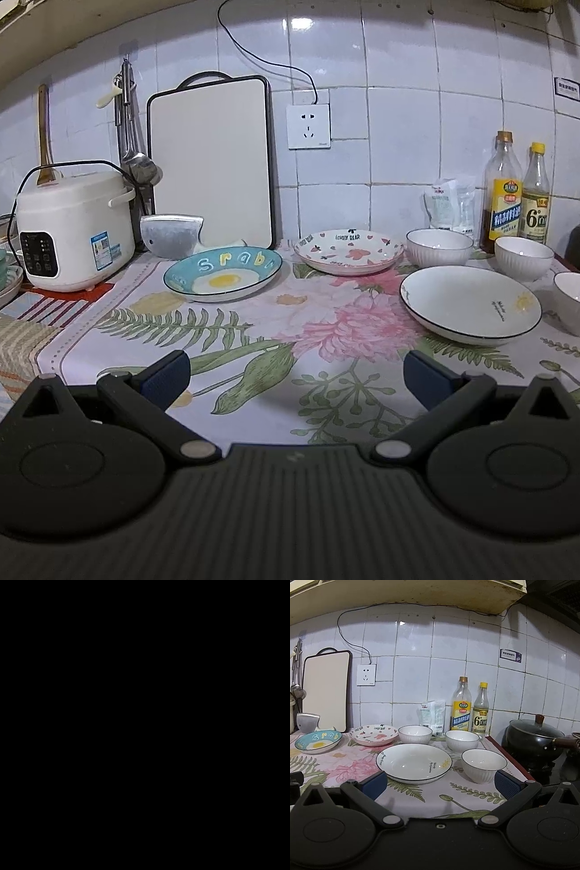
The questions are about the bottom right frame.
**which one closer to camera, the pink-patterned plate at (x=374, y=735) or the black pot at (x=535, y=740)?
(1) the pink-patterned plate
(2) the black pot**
2

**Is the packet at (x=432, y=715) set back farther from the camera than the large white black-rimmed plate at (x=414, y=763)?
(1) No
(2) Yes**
2

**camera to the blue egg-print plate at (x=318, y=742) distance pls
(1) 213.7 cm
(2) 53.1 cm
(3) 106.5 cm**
2

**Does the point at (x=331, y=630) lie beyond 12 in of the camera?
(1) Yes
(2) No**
1

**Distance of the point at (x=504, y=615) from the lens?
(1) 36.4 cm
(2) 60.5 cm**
2

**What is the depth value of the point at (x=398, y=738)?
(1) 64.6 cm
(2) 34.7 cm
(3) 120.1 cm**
1

